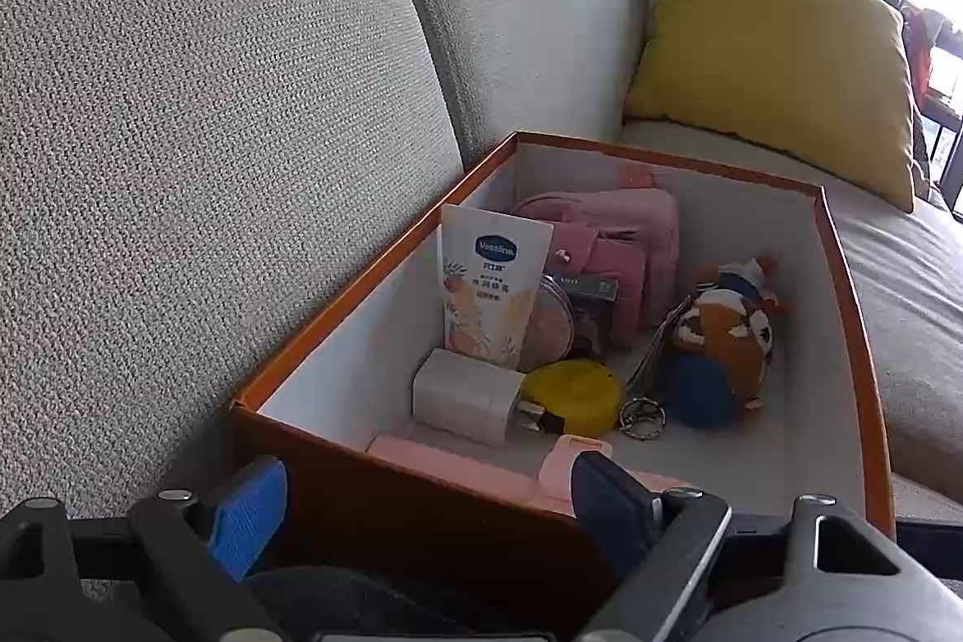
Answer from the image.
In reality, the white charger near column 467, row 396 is 5.3 cm wide.
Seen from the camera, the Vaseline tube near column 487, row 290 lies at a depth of 31.7 cm.
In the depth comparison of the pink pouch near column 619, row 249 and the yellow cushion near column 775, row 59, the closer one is the pink pouch.
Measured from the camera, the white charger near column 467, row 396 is 30.9 cm away.
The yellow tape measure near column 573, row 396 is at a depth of 31.9 cm.
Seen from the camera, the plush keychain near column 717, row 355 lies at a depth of 30.8 cm.
